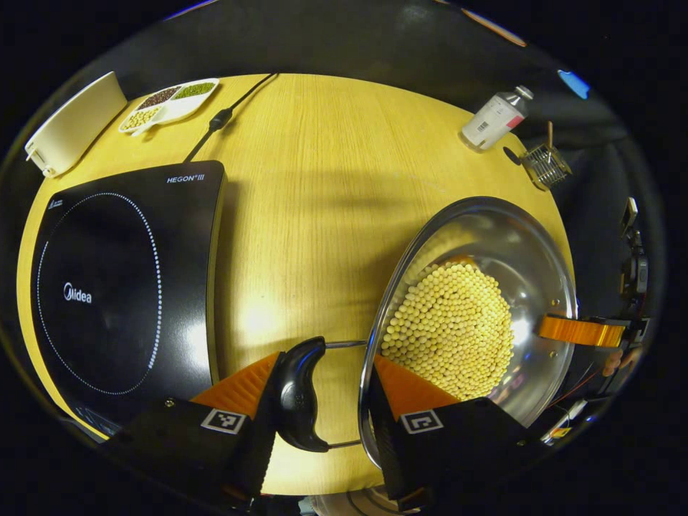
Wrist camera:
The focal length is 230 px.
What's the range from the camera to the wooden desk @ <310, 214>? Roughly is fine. 21 centimetres
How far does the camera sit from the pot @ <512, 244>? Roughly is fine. 17 centimetres
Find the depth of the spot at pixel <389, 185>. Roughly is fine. 23 centimetres
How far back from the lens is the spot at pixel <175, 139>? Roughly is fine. 19 centimetres
